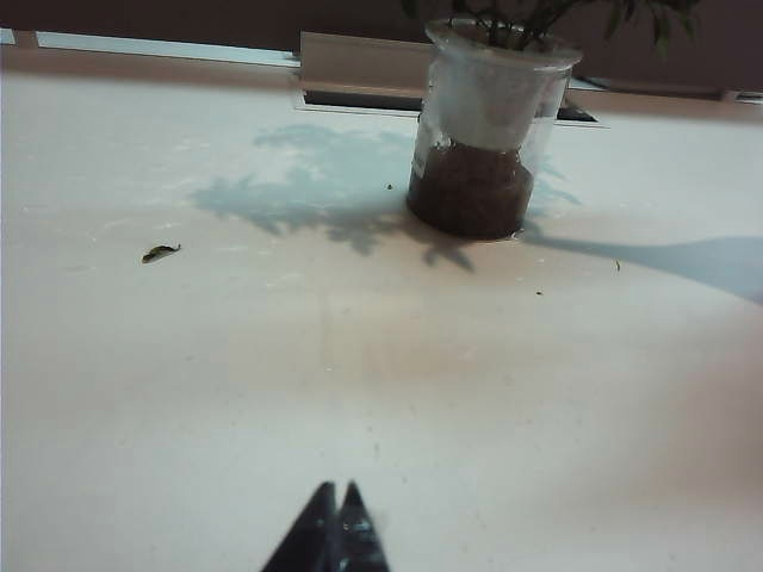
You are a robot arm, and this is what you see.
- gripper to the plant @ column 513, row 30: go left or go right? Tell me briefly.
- Easy: right.
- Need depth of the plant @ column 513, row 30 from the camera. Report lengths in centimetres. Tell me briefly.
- Roughly 36.9 centimetres from the viewpoint.
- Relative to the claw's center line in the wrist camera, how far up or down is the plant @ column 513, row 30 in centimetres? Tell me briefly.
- Around 5.3 centimetres up, I think.
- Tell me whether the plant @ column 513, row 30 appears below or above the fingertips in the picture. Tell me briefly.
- The plant @ column 513, row 30 appears above the fingertips in the picture.
